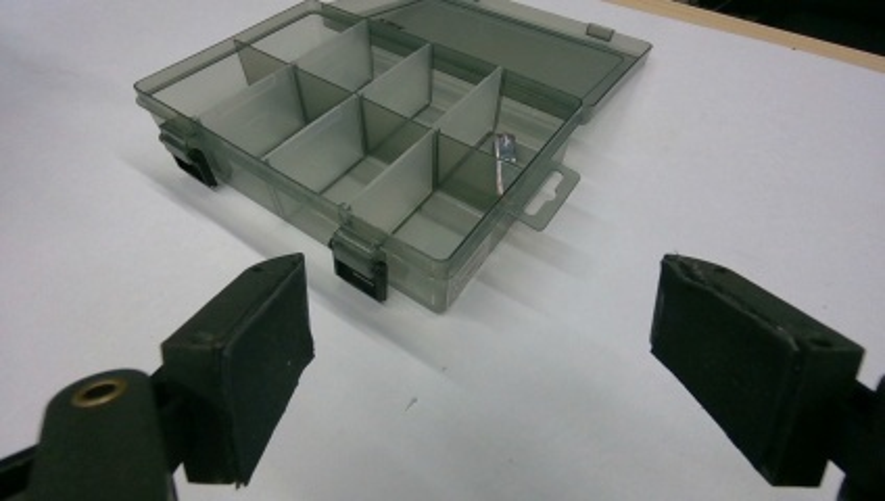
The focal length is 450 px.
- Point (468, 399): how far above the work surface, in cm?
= 0.0
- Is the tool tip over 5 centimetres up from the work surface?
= Yes
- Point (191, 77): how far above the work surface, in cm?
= 3.4
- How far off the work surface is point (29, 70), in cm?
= 0.0
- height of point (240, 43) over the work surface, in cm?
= 4.1
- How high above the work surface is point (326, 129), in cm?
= 3.5
